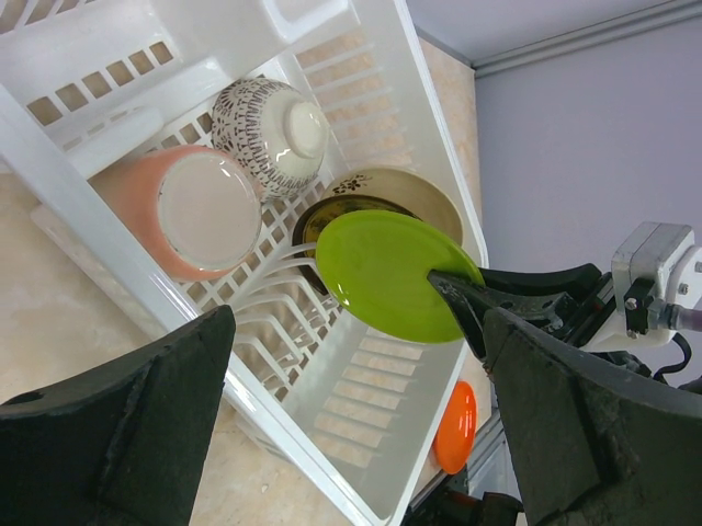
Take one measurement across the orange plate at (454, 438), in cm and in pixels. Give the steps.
True span ≈ 14.8 cm
Edges: (444, 469), (472, 389)
Span in the image = √((472 - 444)² + (469 - 389)²) = 85 px
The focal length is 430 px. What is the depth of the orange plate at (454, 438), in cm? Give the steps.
Distance = focal length × true span / span in the image = 430 × 14.8 / 85 = 74.9 cm
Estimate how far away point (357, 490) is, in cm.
35.4
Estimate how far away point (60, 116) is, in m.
0.274
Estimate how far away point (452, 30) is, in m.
0.704
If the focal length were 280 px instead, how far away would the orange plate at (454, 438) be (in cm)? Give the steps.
Distance = focal length × true span / span in the image = 280 × 14.8 / 85 = 48.8 cm
